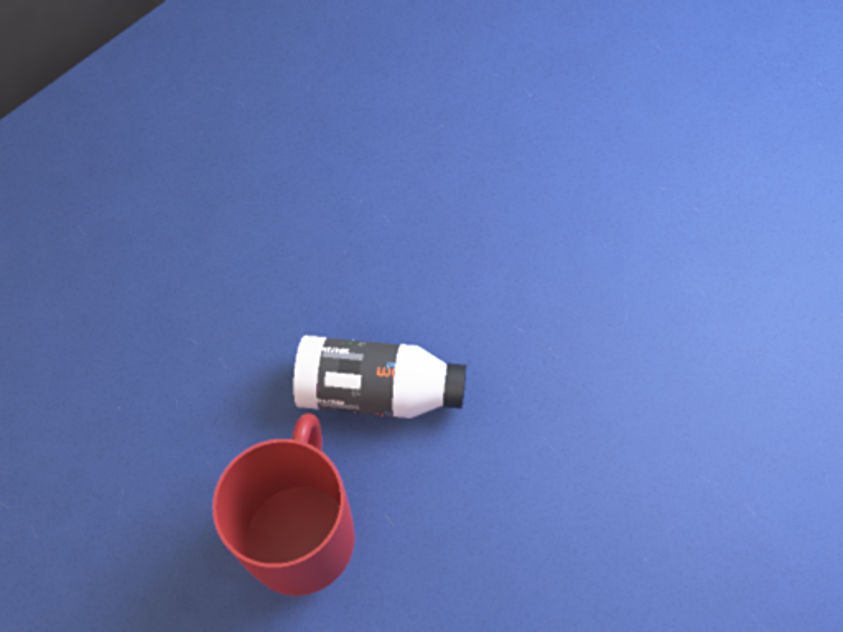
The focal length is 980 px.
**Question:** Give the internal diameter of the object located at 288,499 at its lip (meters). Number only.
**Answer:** 0.072

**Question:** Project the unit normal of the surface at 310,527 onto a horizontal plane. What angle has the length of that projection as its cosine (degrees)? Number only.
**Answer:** 90

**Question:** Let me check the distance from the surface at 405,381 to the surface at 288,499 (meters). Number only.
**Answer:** 0.111

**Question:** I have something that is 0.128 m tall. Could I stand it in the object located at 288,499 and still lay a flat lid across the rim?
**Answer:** no

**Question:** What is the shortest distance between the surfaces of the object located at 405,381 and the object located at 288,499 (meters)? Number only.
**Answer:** 0.021

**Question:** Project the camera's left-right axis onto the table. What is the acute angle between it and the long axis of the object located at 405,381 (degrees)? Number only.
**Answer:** 7

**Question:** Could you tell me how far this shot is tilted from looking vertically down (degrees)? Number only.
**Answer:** 27

